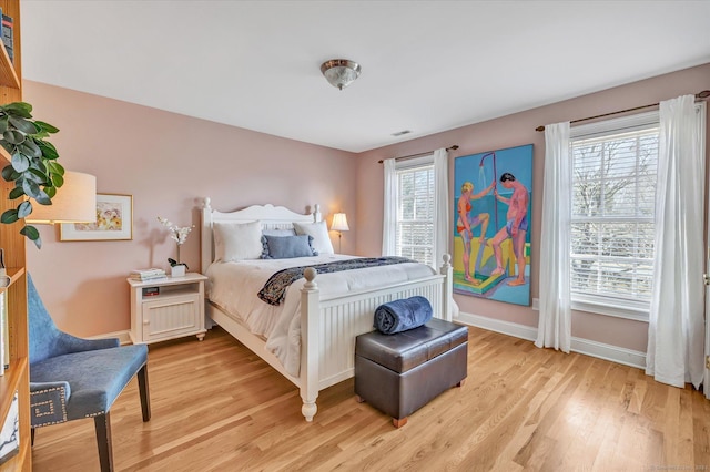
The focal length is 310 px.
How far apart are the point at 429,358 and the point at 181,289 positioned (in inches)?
105

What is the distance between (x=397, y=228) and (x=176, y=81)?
3.20 meters

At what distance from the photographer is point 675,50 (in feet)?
7.20

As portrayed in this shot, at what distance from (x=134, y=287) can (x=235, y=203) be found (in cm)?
144

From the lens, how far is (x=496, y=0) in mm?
1712

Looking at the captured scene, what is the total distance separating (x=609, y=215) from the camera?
9.26 ft

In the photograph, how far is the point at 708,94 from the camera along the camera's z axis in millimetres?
2311

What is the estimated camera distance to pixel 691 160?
2.36 metres

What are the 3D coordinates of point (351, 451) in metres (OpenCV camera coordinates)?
(-0.02, 1.16, 1.69)

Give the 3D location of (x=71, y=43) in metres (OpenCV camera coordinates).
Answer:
(-1.92, -1.31, 2.13)

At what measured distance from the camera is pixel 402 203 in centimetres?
467

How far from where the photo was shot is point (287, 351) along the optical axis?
1.96 m

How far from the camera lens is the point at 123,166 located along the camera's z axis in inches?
122

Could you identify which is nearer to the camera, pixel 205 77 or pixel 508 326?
pixel 205 77

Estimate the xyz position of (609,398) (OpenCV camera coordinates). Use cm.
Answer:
(179, 114, 220)

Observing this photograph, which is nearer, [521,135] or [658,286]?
[658,286]

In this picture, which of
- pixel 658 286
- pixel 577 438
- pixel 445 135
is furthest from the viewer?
pixel 445 135

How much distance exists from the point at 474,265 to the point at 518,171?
3.81 feet

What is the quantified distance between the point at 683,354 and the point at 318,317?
2.76 m

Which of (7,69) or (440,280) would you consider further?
(440,280)

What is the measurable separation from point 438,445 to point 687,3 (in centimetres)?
281

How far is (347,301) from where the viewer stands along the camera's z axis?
2.12 meters

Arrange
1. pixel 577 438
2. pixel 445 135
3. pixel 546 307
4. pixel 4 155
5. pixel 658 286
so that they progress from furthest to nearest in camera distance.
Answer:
pixel 445 135 → pixel 546 307 → pixel 658 286 → pixel 577 438 → pixel 4 155
